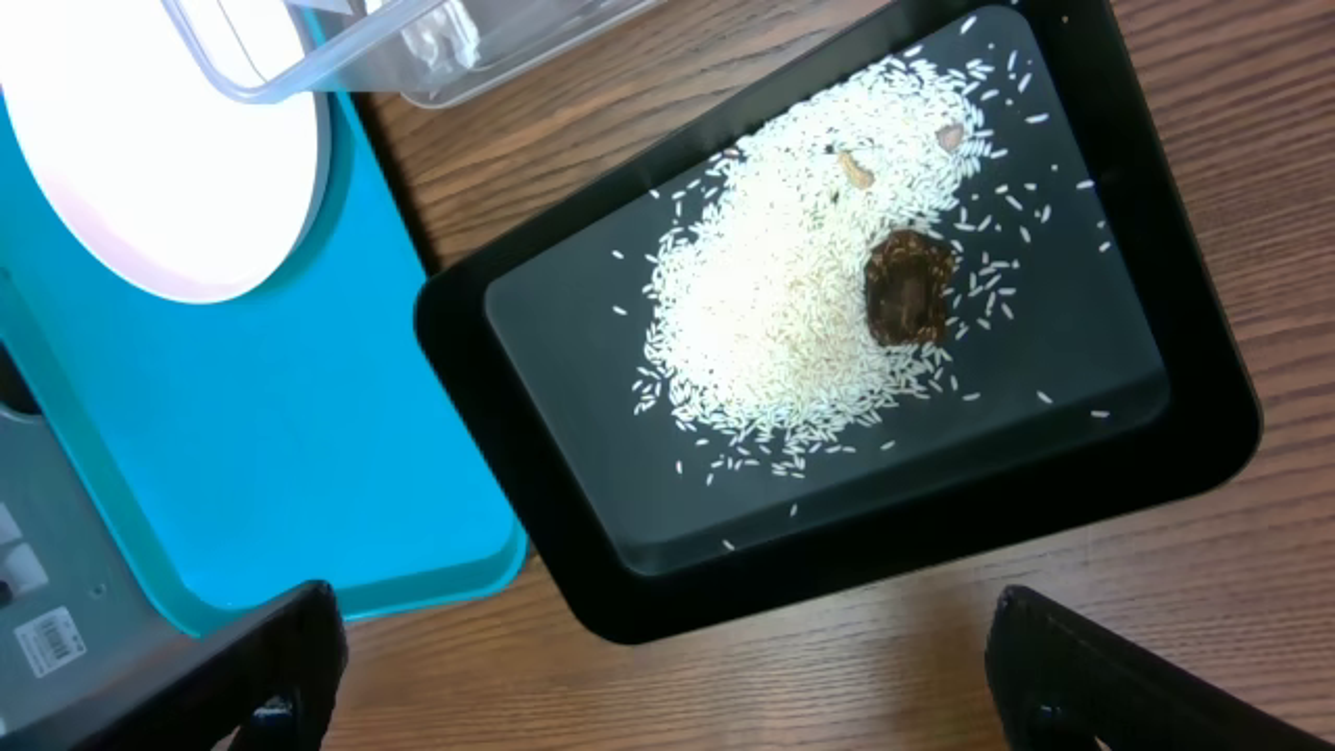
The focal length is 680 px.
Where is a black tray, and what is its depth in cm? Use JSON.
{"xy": [1002, 418], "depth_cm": 26.8}
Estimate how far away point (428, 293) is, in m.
0.284
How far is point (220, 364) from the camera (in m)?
0.379
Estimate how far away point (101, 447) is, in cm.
42.8
